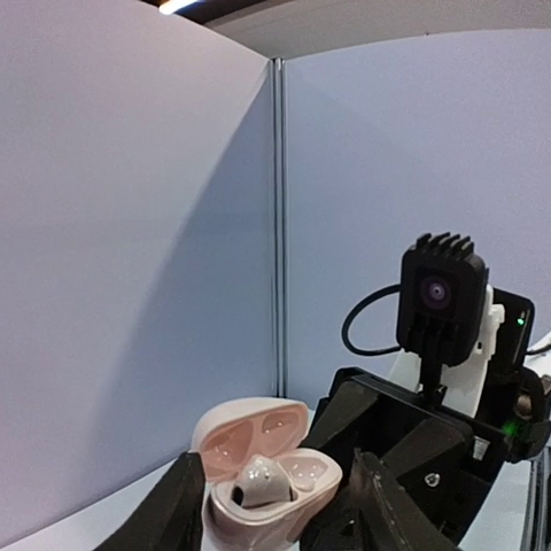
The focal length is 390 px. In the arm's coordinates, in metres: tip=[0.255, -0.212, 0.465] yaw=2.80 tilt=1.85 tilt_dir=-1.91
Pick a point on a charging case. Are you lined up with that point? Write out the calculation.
Charging case: pixel (241, 429)
Where the gripper would land, going straight down: (276, 485)
Offset right in the image ~ -0.011 m
Offset up in the image ~ 0.015 m
Image right, in the arm's axes = (cos(yaw), sin(yaw)) = (cos(2.80), sin(2.80)) = (-0.942, 0.335)
Image up, in the arm's axes = (-sin(yaw), cos(yaw)) = (-0.335, -0.942)
Move = offset right * image right + offset up * image up = -0.011 * (-0.942, 0.335) + 0.015 * (-0.335, -0.942) = (0.005, -0.018) m
Target = tip + move = (0.255, -0.212) + (0.005, -0.018) = (0.260, -0.230) m
Length of the move = sqrt(0.005**2 + (-0.018)**2) = 0.019 m
Lined up (within 0.02 m)? 0.019 < 0.02, so yes
